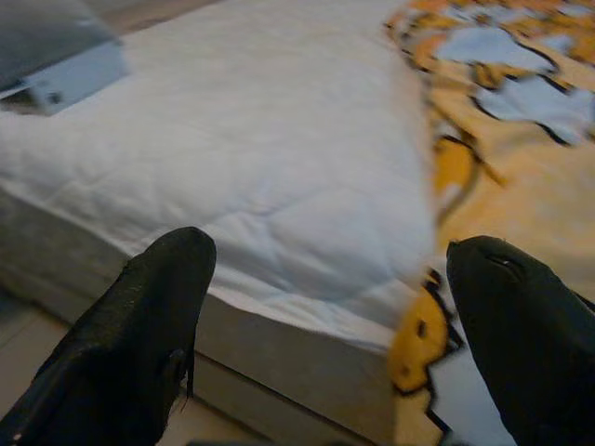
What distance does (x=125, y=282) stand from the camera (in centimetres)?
7.0

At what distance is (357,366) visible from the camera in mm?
368

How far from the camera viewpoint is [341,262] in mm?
353

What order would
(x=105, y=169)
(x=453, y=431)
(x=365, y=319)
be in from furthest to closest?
(x=105, y=169), (x=365, y=319), (x=453, y=431)

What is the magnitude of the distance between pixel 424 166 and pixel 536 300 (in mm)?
347

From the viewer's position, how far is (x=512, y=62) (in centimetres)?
44.4

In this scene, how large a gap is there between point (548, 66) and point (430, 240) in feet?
0.902

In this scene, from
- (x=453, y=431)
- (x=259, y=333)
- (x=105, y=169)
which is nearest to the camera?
(x=453, y=431)

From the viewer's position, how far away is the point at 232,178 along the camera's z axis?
0.441 m

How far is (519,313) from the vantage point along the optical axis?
71 mm

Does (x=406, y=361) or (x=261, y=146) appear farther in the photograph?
(x=261, y=146)

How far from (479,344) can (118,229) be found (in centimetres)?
48.3

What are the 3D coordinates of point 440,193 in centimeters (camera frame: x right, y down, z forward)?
(12.9, -2.7, 34.6)

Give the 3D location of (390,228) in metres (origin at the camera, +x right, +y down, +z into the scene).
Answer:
(0.084, 0.005, 0.348)

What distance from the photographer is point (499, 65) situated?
1.399 ft

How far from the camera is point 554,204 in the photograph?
0.279 m

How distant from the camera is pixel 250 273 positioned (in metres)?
0.398

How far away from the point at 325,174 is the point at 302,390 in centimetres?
26.5

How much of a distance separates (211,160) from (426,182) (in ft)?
0.845

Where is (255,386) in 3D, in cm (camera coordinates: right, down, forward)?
(-6.3, 23.4, 54.3)

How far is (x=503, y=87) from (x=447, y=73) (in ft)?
0.199

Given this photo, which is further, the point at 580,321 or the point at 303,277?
the point at 303,277

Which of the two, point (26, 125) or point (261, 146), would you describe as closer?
point (261, 146)
